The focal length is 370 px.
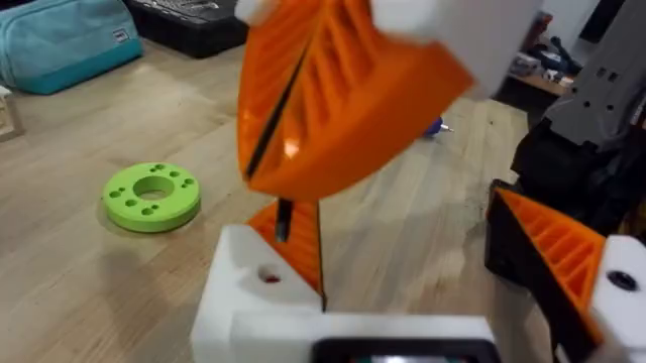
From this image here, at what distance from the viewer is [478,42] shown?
8.7 centimetres

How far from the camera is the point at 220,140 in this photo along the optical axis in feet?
1.615

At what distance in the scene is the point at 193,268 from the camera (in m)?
0.327

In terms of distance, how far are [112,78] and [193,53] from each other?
164 millimetres

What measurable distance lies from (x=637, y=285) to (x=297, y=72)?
0.108 m

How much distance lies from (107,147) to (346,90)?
417 millimetres

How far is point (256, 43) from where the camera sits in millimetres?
141

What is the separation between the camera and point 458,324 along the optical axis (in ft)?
0.314

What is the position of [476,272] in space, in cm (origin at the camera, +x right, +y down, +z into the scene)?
(17.3, 9.7, 40.6)

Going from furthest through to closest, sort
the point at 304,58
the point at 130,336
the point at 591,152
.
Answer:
the point at 591,152 > the point at 130,336 > the point at 304,58

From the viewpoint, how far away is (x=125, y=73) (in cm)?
57.9

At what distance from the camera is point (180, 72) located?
0.625 m

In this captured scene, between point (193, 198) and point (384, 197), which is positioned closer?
point (193, 198)

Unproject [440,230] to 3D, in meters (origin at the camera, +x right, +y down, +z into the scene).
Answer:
(0.147, 0.055, 0.450)

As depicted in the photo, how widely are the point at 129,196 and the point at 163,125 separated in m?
0.169

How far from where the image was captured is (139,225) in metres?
0.335

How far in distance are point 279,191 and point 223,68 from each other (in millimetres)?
618

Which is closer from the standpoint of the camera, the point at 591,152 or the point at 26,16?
the point at 591,152

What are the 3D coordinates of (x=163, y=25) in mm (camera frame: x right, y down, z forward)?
(-286, -291, 670)

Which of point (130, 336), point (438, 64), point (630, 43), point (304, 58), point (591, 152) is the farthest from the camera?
point (591, 152)

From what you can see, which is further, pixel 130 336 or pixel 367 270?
pixel 367 270

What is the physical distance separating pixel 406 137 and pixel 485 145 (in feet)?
2.072

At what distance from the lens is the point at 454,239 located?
0.442 meters
